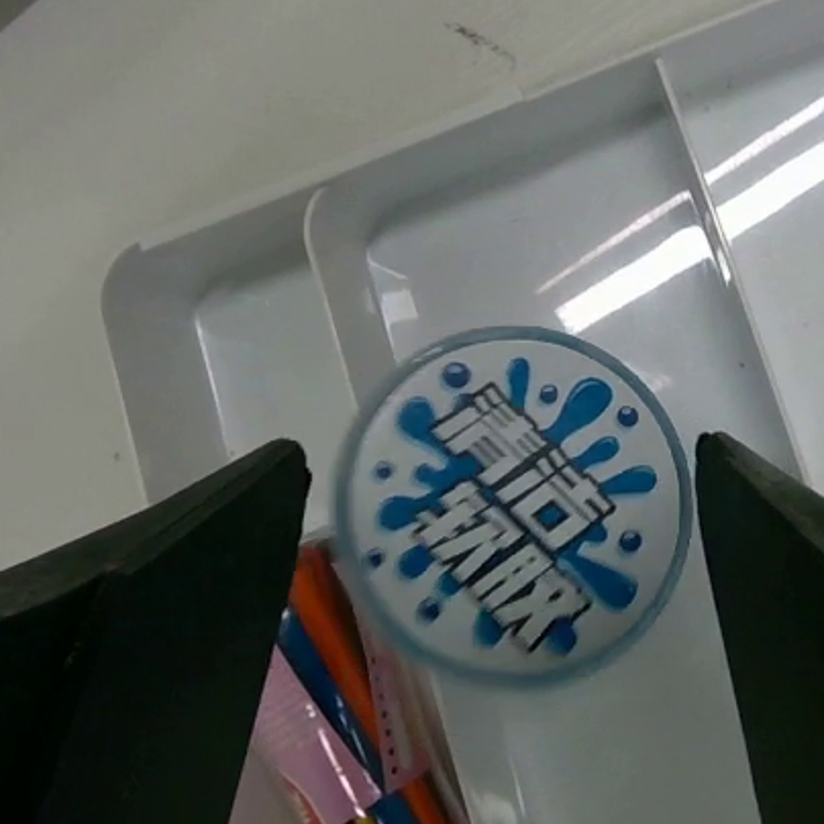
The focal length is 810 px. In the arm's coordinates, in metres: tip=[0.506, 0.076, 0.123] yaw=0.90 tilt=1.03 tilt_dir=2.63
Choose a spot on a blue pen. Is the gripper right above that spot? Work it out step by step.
Blue pen: pixel (341, 718)
Where the gripper would land: (520, 452)
Error right in the image: about -0.057 m
Error up in the image: about -0.066 m
Image right, in the arm's axes = (cos(yaw), sin(yaw)) = (cos(0.90), sin(0.90)) = (0.622, 0.783)
Image up, in the arm's axes = (-sin(yaw), cos(yaw)) = (-0.783, 0.622)
Move = error right * image right + error up * image up = -0.057 * (0.622, 0.783) + (-0.066) * (-0.783, 0.622) = (0.016, -0.086) m
Goal = tip + move = (0.506, 0.076) + (0.016, -0.086) = (0.522, -0.010) m
Distance to move = sqrt(0.016^2 + (-0.086)^2) = 0.087 m
Lined up (within 0.02 m)? 0.087 >= 0.02, so no
